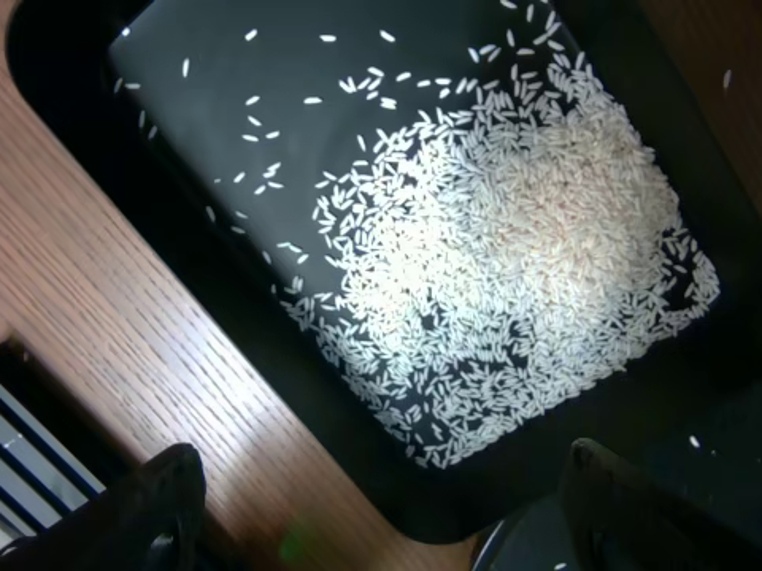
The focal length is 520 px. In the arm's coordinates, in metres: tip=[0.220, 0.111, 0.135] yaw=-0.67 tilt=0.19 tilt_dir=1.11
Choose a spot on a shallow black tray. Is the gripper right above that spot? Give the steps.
Shallow black tray: at (440, 505)
Where the gripper would land: (392, 277)
Error right in the image ≈ 0.025 m
Error up in the image ≈ -0.109 m
Image right, in the arm's axes = (cos(yaw), sin(yaw)) = (cos(-0.67), sin(-0.67)) = (0.784, -0.621)
Image up, in the arm's axes = (-sin(yaw), cos(yaw)) = (0.621, 0.784)
Move = error right × image right + error up × image up = 0.025 × (0.784, -0.621) + (-0.109) × (0.621, 0.784) = (-0.048, -0.101) m
Goal = tip + move = (0.220, 0.111) + (-0.048, -0.101) = (0.172, 0.010) m
Length of the move = √((-0.048)² + (-0.101)²) = 0.112 m
Lined up (within 0.02 m)? 0.112 ≥ 0.02, so no
